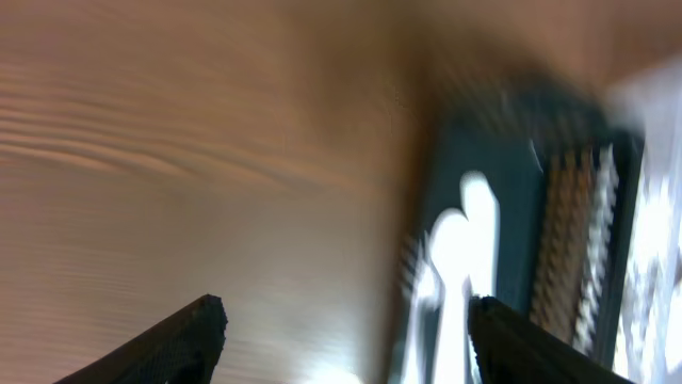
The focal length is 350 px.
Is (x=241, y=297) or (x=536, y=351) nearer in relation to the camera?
(x=536, y=351)

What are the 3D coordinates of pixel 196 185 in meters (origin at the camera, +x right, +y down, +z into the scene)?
(-0.121, -0.006, 0.283)

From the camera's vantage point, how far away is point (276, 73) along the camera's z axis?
284mm

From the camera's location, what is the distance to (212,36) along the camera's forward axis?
28.2 centimetres

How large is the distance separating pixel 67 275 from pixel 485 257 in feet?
1.13

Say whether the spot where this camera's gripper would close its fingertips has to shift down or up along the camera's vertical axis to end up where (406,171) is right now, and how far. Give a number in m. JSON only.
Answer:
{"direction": "up", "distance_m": 0.052}

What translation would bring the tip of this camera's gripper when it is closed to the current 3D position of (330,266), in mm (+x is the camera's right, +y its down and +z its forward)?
(-10, 27, 192)

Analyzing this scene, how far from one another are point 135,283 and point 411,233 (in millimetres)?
231

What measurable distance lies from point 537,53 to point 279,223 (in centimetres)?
26.0

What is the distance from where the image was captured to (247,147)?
0.931 feet

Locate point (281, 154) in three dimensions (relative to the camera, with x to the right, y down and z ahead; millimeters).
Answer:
(-51, -32, 285)

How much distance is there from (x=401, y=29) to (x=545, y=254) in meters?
0.22

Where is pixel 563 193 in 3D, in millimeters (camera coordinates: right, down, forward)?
(186, 1, 291)

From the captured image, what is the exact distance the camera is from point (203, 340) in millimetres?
89

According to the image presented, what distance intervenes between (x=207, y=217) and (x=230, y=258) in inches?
1.54

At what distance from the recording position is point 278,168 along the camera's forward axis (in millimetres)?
285

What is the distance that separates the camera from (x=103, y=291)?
0.922ft

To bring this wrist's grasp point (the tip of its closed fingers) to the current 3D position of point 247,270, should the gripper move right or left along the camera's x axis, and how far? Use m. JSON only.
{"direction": "left", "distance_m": 0.078}

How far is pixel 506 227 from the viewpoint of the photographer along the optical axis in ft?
0.95

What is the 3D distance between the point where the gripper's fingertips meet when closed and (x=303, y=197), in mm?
196

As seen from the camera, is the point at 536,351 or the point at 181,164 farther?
the point at 181,164

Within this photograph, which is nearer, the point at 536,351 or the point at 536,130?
the point at 536,351

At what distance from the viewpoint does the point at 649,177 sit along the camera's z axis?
29.2 centimetres

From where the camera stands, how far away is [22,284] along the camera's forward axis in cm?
27.9

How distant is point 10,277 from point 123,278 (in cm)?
9.0
